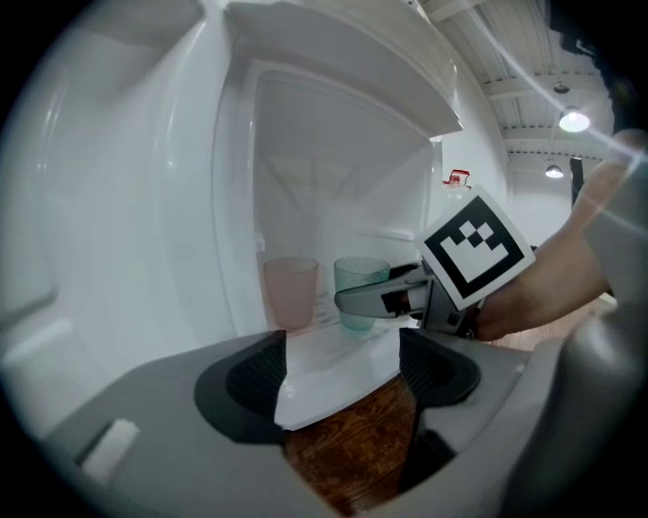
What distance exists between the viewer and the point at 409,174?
0.215 metres

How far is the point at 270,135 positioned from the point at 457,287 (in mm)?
307

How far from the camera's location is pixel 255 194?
0.764ft

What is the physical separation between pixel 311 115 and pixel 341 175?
130mm

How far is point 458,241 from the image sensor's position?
8.4 cm

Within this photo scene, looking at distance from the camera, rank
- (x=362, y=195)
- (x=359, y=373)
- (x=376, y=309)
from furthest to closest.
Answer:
(x=362, y=195), (x=359, y=373), (x=376, y=309)

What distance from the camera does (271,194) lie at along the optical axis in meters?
0.246

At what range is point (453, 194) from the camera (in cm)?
64.4

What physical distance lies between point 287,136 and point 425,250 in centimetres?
26.9

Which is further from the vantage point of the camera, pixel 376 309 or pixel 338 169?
pixel 338 169

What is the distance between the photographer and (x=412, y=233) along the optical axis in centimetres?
23.0

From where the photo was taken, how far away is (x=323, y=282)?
0.341 metres

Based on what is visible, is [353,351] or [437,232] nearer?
[437,232]

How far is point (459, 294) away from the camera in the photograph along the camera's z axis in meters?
0.083

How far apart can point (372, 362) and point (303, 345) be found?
10.3 centimetres

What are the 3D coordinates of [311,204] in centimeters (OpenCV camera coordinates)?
(-2.9, -10.1, 28.4)

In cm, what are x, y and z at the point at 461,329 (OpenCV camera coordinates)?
(10.0, 5.4, 8.5)
